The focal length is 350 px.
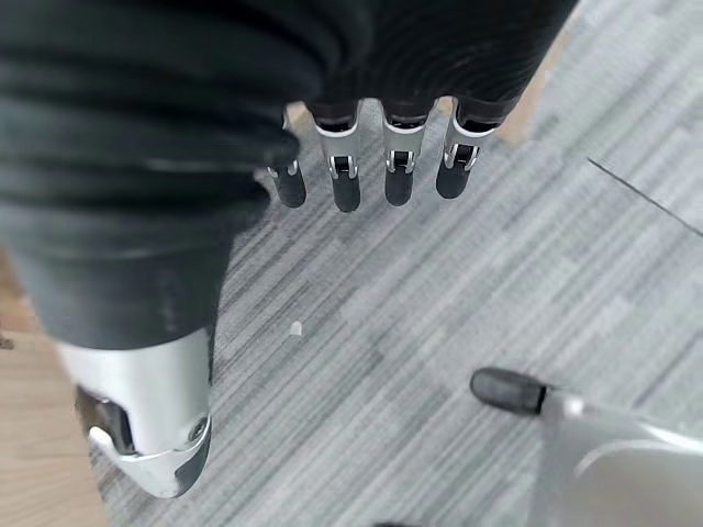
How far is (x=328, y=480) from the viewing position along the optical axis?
0.604m

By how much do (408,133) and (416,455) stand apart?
1.922 ft

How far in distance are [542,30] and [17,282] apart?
0.928m

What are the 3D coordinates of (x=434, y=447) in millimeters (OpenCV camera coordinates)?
(169, 284, 588)

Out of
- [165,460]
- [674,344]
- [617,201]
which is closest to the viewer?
[165,460]

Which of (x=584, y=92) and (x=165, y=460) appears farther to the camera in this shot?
(x=584, y=92)

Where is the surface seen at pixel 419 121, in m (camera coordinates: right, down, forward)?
(0.031, -0.059, 0.130)

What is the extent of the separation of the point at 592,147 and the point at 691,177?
0.558 feet

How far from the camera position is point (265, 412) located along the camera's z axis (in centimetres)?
65.0

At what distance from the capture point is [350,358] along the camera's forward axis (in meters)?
0.645

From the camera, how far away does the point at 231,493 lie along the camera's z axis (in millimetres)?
627

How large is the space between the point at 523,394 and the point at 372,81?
62.7 cm

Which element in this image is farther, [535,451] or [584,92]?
[584,92]

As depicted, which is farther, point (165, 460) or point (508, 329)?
point (508, 329)

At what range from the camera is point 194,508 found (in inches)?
24.86

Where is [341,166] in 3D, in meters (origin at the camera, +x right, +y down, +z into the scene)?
(0.003, -0.054, 0.165)

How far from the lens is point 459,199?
2.221 ft

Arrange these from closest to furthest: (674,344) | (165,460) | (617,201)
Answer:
1. (165,460)
2. (674,344)
3. (617,201)

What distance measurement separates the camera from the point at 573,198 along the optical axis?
0.638 metres

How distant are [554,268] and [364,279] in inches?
13.23

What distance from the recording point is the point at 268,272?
0.715 m

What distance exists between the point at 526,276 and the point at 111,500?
84.5 centimetres

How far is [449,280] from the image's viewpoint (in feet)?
2.117
